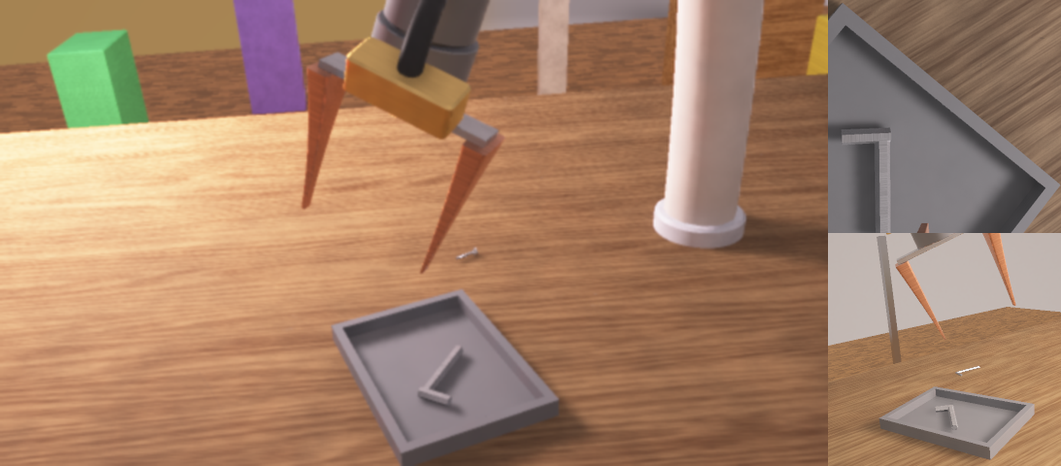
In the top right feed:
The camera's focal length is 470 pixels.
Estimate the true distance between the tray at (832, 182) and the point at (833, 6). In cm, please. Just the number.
9.6

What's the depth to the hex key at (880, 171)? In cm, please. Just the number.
26.6

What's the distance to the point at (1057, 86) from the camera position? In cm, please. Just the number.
29.7

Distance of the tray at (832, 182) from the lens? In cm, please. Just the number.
26.8

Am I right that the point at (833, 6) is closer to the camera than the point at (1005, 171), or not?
yes

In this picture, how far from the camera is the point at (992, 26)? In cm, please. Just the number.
27.8

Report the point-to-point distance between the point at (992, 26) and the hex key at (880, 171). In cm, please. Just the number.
10.7

